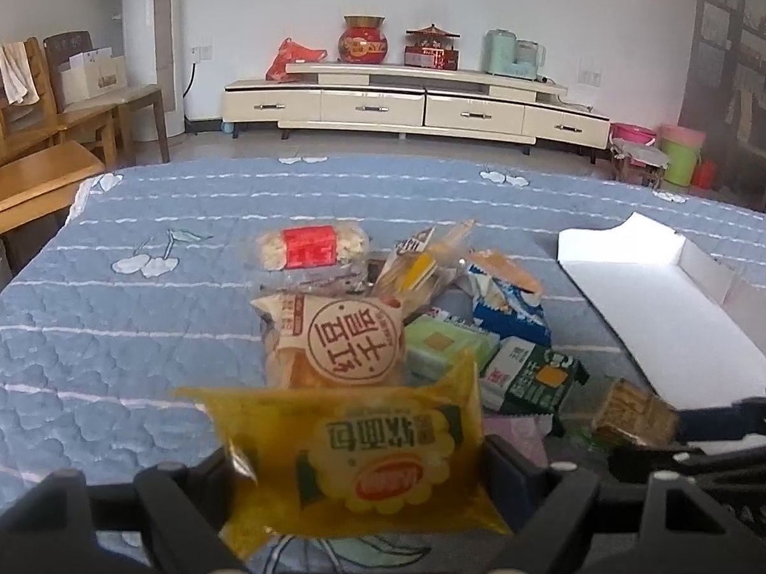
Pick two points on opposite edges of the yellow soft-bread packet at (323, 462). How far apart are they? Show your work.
Physical size ≈ 6.9 cm
Opposite edges: (234, 473), (483, 443)
Size in the image = √((483 - 234)² + (473 - 443)²) = 251 px
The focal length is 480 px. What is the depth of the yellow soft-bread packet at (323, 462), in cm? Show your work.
Distance from the camera = focal length · physical size / size in the image = 480 · 6.9 / 251 = 13.2 cm
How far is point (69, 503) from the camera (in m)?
0.07
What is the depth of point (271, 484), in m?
0.12
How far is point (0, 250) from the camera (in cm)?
57.0
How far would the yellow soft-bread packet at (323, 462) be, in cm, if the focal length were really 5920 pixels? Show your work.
Distance from the camera = focal length · physical size / size in the image = 5920 · 6.9 / 251 = 162.7 cm
